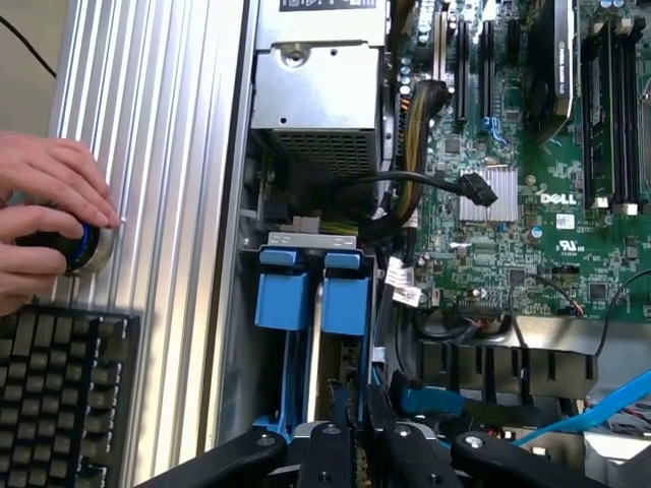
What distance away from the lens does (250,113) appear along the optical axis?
8.13 inches

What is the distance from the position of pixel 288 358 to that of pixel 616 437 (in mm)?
189

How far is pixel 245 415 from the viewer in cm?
22.7

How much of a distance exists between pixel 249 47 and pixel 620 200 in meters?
0.287

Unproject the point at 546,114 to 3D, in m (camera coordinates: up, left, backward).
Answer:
(0.092, -0.151, -0.270)

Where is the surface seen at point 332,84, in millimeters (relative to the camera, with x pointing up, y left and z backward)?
(82, -4, -199)

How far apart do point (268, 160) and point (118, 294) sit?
247 mm

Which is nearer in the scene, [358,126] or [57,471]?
[358,126]

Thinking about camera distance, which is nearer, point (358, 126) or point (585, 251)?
point (358, 126)

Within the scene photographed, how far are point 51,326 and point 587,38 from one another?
514 mm

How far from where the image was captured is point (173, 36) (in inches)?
16.41

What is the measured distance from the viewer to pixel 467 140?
33.4 centimetres

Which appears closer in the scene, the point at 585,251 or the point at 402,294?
the point at 402,294

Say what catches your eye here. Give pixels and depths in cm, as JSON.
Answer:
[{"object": "desk", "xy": [163, 153], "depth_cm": 39.9}, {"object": "power supply", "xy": [314, 111], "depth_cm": 19.8}, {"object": "disk", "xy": [346, 296], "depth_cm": 19.3}, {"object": "green motherboard", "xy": [528, 203], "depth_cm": 31.9}, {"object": "round black knob", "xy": [80, 247], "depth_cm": 36.4}, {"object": "dark keyboard", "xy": [62, 392], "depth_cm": 33.7}]

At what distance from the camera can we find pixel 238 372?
0.713ft

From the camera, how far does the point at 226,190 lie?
0.195 metres

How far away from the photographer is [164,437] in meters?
0.356

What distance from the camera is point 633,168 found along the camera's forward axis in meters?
0.304
